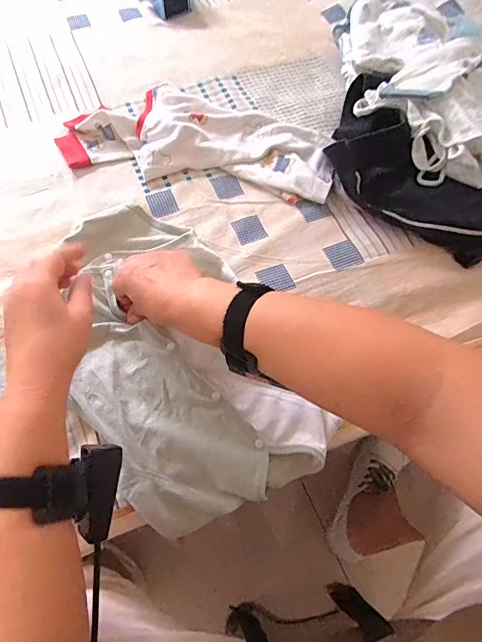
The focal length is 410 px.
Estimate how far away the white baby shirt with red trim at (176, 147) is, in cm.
56.0
